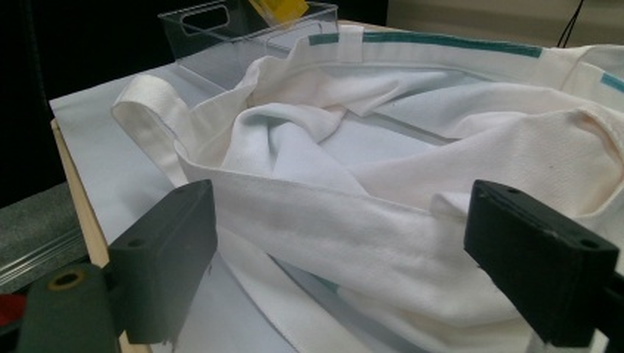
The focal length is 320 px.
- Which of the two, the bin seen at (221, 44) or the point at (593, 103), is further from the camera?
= bin seen at (221, 44)
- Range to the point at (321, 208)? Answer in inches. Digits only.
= 6
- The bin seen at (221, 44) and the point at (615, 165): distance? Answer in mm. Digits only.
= 360
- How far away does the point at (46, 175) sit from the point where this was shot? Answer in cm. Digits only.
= 115
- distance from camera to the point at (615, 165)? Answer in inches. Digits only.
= 6
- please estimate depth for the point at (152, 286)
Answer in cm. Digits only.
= 6
